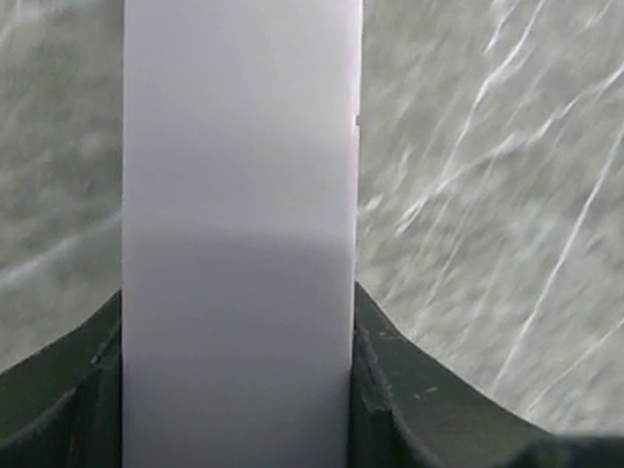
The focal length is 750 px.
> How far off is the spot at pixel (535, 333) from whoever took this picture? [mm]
Approximately 397 mm.
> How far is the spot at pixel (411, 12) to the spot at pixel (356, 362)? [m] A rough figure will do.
Approximately 0.23 m.
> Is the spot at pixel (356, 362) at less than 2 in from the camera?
No.
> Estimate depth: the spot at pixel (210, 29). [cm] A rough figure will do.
Approximately 9 cm.
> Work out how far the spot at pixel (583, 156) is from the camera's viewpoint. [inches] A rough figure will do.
Approximately 15 in.
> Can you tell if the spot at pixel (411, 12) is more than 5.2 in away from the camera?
Yes.
